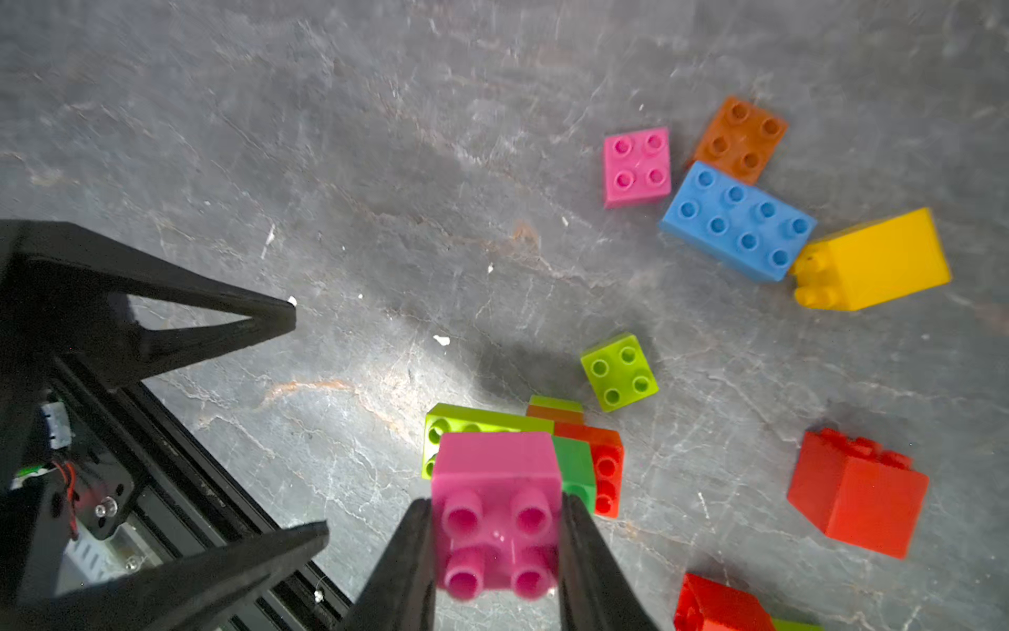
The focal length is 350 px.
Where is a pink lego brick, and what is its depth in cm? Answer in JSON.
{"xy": [495, 478], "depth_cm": 8.4}
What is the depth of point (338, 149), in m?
0.240
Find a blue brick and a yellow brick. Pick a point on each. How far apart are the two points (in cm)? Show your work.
Blue brick: at (723, 215), depth: about 17.6 cm
Yellow brick: at (877, 261), depth: about 15.7 cm
Difference in the image plane: about 6.1 cm
Depth difference = 17.6 - 15.7 = 1.9 cm
Distance = sqrt(difference in the image plane^2 + depth difference^2) = sqrt(6.1^2 + 1.9^2) = 6.4 cm
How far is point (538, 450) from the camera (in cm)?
9.2
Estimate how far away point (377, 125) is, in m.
0.233
